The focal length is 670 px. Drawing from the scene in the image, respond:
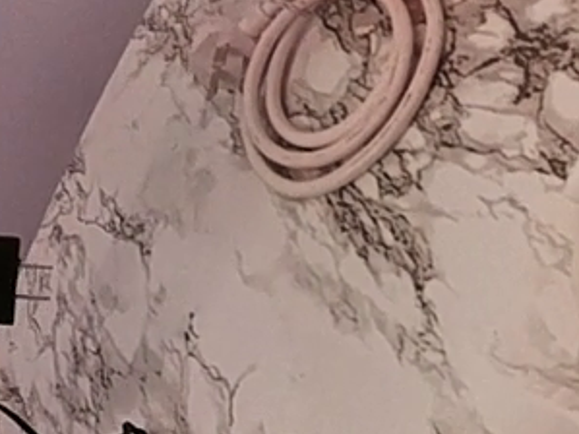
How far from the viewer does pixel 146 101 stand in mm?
433

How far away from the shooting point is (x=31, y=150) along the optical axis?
561mm

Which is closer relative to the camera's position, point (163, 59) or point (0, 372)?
point (163, 59)

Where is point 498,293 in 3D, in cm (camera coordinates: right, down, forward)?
(6.4, 2.3, 19.8)

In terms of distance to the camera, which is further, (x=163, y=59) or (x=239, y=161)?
(x=163, y=59)

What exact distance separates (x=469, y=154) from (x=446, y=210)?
2.1 cm

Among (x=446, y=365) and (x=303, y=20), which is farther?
(x=303, y=20)

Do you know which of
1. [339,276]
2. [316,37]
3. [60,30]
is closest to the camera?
[339,276]

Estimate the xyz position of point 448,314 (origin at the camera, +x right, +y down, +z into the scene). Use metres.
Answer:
(0.051, 0.031, 0.208)

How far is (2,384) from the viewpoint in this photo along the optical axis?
478 millimetres

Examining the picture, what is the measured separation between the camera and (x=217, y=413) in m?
0.28

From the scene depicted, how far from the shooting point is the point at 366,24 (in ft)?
0.95

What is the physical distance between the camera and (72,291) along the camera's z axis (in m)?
0.42

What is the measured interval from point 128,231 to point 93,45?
24.3 cm

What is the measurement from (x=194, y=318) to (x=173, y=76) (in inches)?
6.87

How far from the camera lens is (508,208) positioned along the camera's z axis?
205 mm

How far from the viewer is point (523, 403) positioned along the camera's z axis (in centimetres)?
17.9

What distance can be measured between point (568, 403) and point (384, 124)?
0.13m

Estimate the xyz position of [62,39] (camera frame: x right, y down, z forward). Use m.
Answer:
(-0.195, -0.153, 0.542)

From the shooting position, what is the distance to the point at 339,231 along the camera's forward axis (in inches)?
10.17

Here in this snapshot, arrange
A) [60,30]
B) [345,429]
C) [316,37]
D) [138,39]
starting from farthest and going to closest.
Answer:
[60,30], [138,39], [316,37], [345,429]

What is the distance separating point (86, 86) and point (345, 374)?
426 millimetres

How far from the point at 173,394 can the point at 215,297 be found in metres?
0.05
